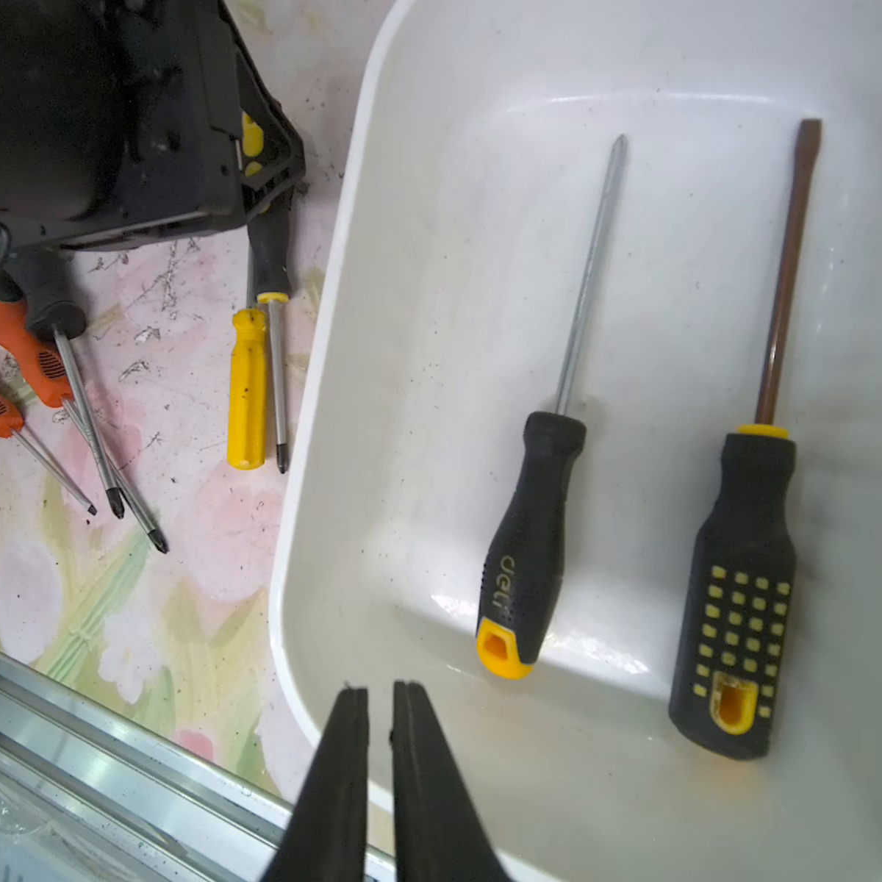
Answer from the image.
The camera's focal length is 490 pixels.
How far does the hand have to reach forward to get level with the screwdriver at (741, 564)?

Roughly 55 millimetres.

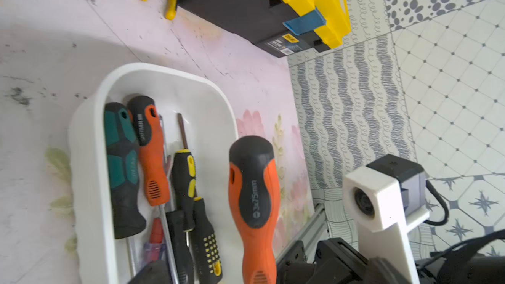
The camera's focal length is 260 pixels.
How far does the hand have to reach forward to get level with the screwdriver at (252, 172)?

Roughly 38 millimetres.

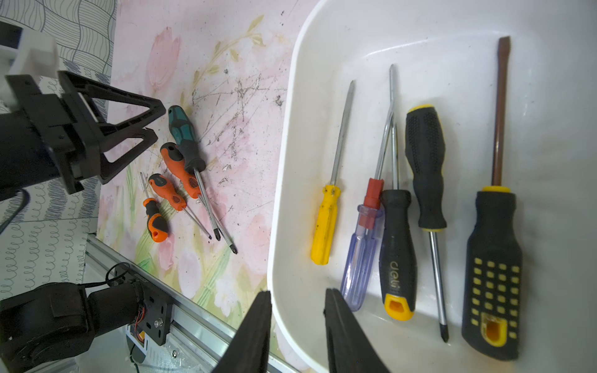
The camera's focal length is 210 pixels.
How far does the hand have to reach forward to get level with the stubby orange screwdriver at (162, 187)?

Roughly 230 millimetres.

